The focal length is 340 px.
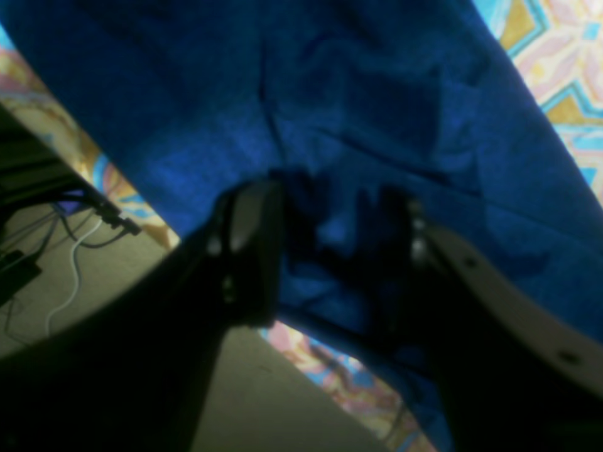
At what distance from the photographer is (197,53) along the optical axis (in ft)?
0.43

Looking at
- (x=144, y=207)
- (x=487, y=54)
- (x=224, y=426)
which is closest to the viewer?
(x=487, y=54)

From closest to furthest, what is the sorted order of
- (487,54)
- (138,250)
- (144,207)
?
(487,54), (144,207), (138,250)

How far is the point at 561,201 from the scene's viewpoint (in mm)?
136

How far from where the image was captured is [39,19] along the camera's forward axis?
0.444 ft

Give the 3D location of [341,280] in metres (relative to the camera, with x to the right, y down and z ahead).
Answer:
(0.019, 0.025, 0.158)

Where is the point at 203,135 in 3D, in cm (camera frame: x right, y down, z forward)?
(-3.9, -3.7, 14.2)

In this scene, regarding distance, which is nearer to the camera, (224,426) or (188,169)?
(188,169)

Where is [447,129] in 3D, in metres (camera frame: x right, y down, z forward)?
(0.057, -0.038, 0.130)

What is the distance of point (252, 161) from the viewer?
0.465 ft

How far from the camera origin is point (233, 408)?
1.08 m

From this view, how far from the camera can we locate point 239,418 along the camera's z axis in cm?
109.8

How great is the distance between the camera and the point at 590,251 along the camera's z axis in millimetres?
141

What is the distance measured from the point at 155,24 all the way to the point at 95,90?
1.40 inches

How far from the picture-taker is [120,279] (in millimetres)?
864

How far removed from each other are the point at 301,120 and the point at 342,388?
0.508 ft

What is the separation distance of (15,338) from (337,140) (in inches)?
44.51

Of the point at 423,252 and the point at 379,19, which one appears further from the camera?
the point at 379,19

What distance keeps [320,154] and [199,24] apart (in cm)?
6.5

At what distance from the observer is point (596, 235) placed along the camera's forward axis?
0.461ft

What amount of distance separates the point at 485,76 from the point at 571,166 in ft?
0.18

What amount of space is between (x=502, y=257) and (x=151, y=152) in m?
0.15

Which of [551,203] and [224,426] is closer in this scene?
[551,203]
